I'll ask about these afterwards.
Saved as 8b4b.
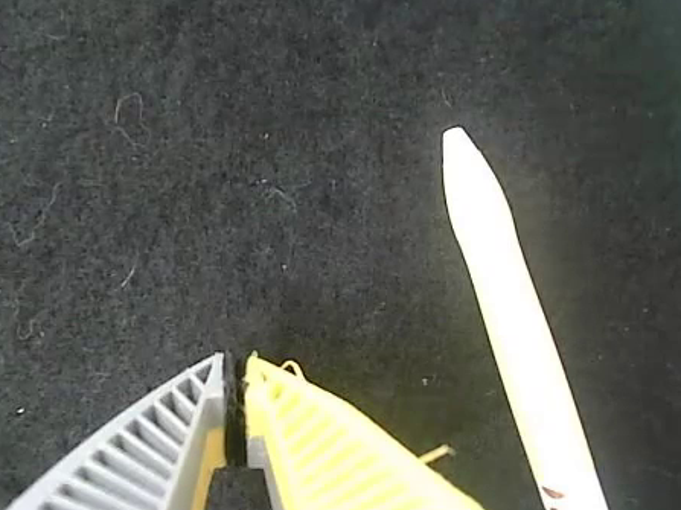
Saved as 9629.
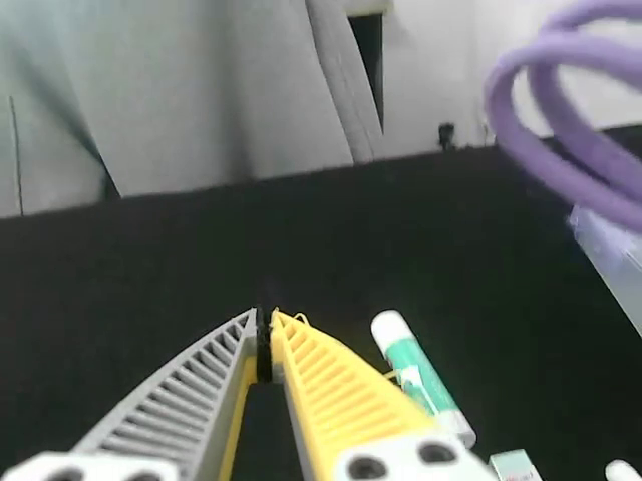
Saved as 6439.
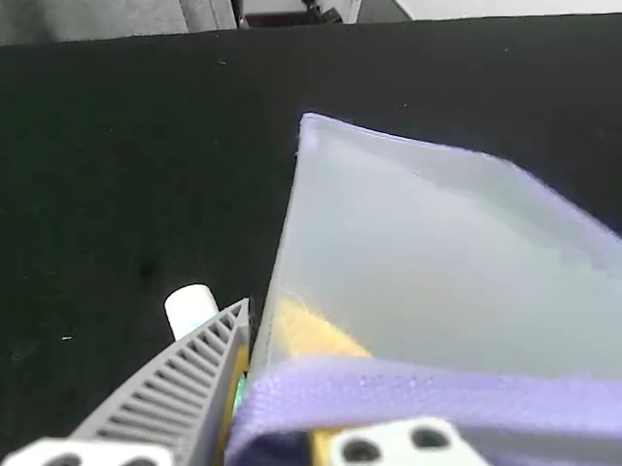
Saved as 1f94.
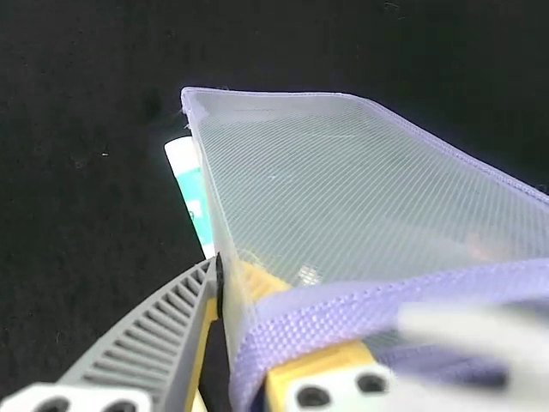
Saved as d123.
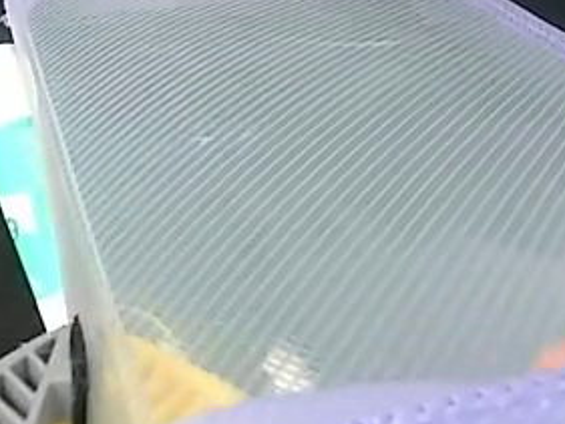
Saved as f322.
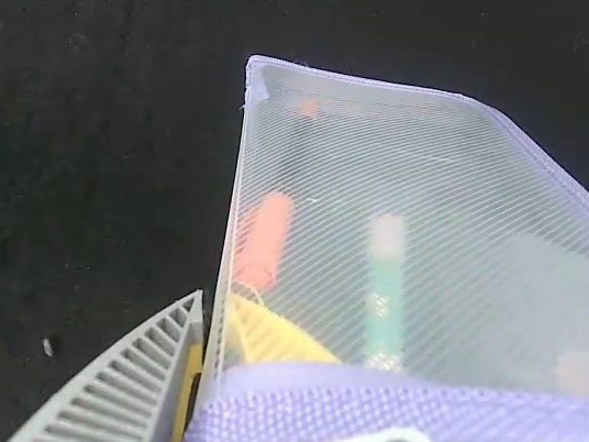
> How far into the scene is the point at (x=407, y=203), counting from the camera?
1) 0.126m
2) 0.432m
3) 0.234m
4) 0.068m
3
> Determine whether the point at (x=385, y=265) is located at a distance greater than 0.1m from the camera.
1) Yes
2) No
1
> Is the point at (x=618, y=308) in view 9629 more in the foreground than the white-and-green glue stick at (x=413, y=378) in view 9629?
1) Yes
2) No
2
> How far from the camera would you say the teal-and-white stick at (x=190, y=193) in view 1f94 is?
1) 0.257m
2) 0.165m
1
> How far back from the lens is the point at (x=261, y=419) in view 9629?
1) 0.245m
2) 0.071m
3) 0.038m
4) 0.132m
1
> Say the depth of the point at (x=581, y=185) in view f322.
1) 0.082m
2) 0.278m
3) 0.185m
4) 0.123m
2
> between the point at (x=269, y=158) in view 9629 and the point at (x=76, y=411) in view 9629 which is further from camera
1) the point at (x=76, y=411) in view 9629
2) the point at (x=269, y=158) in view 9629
2
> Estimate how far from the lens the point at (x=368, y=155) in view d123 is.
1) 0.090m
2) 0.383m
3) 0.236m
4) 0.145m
3
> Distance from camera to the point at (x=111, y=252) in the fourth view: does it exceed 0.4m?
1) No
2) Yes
1
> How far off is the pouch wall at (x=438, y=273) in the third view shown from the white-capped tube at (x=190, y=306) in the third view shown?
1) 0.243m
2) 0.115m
2
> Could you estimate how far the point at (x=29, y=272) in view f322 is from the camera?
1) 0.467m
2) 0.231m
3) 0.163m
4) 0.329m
2
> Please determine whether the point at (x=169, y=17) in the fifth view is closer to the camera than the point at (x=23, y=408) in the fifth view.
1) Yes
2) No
2
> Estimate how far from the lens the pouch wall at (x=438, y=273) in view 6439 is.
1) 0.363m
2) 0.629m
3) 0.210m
3
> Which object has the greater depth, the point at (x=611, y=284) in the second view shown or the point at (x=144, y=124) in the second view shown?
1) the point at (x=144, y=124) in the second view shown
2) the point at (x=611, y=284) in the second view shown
1
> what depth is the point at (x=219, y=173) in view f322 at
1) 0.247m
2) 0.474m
1
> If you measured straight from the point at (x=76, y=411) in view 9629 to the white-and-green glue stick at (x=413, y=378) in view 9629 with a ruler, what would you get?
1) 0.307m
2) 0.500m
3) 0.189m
3
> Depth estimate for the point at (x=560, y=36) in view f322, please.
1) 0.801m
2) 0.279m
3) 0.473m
2
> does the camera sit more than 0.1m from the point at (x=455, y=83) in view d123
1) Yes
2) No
1
